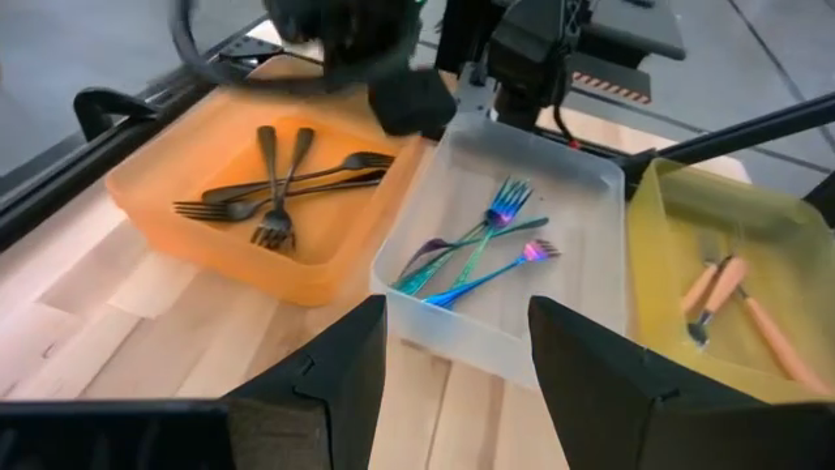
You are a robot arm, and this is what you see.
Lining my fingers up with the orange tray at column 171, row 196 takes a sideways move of 23.1 centimetres to the left.
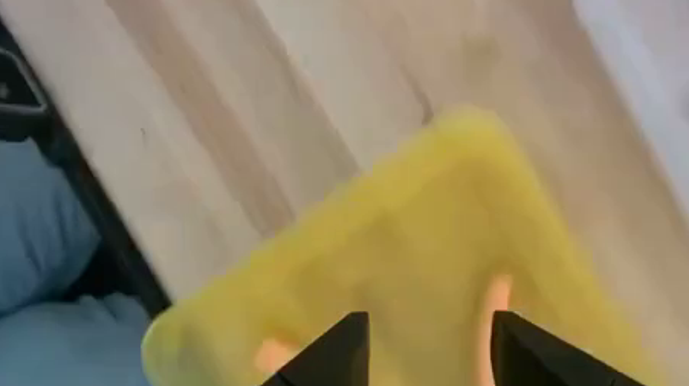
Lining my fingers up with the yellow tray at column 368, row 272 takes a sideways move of 2.4 centimetres to the left.
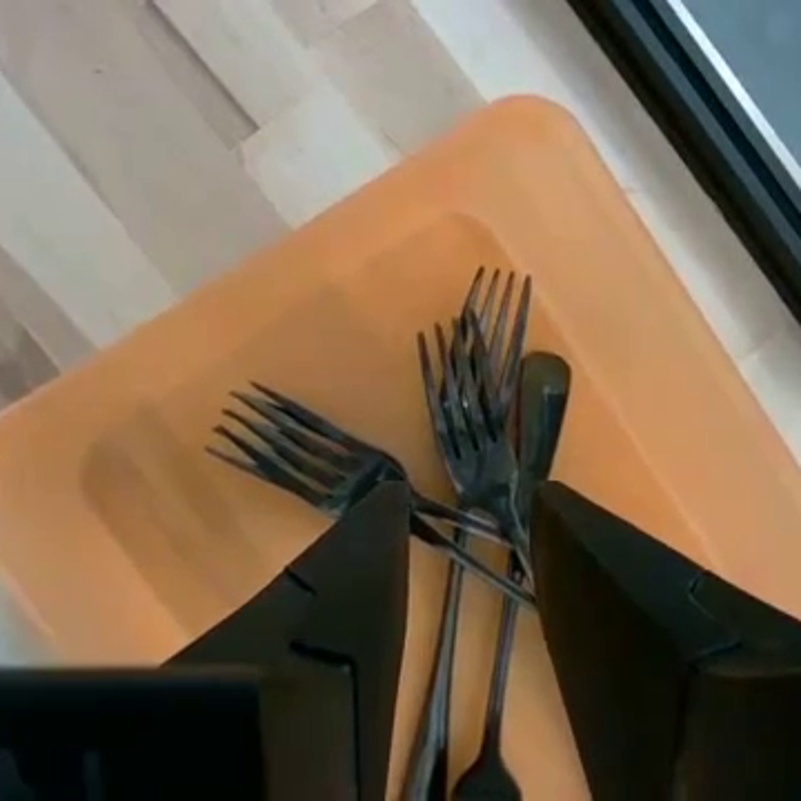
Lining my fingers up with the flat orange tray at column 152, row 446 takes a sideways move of 9.6 centimetres to the left.
